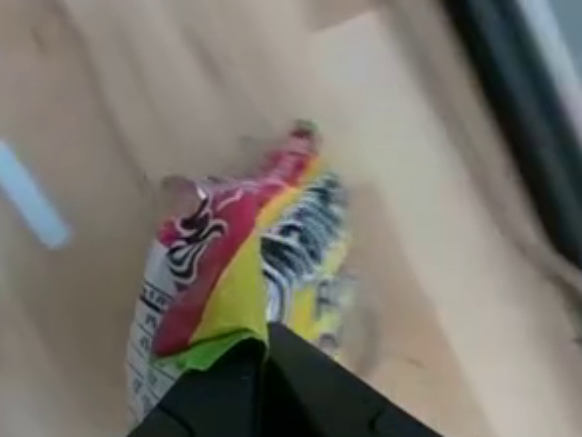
* **nearer item, point (401, 52) vs the red-and-yellow snack packet at (248, 282):** the red-and-yellow snack packet at (248, 282)
* **closer to camera (point (565, 430) vs point (248, 196)):** point (248, 196)
* **depth offset point (579, 24) relative to point (66, 58):** 1183 mm
* **est. distance point (565, 430) to the red-and-yellow snack packet at (248, 282):** 219 mm
* **farther item, point (485, 168) vs point (8, 172):** point (485, 168)
